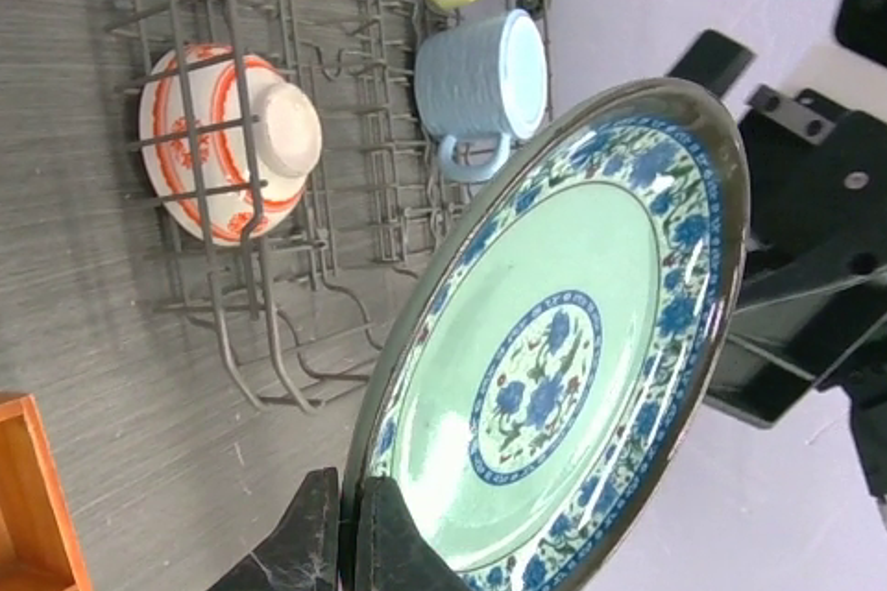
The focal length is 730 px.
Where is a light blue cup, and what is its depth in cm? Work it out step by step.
Location: (477, 69)
Opposite edges: (420, 116), (545, 84)
Size in the image = √((545 − 420)² + (116 − 84)²) = 129 px
True size ≈ 11.3 cm
Distance = focal length × true size ÷ size in the image = 730 × 11.3 ÷ 129 = 63.9 cm
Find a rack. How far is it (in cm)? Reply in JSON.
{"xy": [298, 303], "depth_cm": 51.7}
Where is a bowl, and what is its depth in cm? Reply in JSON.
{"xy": [285, 128], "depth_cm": 38.9}
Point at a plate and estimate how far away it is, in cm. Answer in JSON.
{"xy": [540, 381], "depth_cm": 19.6}
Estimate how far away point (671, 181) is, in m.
0.183
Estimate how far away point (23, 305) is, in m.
0.346
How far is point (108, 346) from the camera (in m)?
0.386
